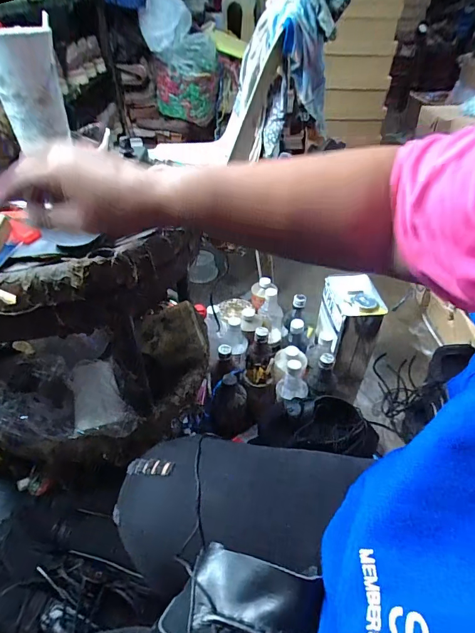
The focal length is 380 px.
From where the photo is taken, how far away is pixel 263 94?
861 millimetres

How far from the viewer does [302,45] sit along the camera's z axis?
0.75m

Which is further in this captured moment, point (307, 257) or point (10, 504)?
point (10, 504)

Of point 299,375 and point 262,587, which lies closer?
point 262,587

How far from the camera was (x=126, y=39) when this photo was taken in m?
1.48

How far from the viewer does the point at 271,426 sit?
0.74 m

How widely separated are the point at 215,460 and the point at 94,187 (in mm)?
263

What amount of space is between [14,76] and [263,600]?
546 mm

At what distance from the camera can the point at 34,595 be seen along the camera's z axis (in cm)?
53.3

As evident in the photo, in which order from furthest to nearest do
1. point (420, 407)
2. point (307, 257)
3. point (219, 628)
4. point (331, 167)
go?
point (420, 407) → point (307, 257) → point (331, 167) → point (219, 628)

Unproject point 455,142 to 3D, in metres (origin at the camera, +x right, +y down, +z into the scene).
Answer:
(0.139, -0.111, 0.239)

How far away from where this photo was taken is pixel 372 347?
1.03 meters

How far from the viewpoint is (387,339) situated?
1055 millimetres

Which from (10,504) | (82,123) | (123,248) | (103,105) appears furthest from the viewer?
(103,105)

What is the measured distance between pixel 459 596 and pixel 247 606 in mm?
136

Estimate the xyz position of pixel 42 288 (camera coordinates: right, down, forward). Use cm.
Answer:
(-18.3, -2.6, 35.3)

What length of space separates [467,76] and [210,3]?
1.41 m

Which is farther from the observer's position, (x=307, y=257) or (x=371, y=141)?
(x=371, y=141)

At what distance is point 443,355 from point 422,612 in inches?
27.58

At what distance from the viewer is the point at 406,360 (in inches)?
40.01

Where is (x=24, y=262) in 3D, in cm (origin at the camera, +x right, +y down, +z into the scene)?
(-22.5, -5.7, 39.7)

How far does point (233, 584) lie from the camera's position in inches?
9.57

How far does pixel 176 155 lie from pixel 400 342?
85.6 cm
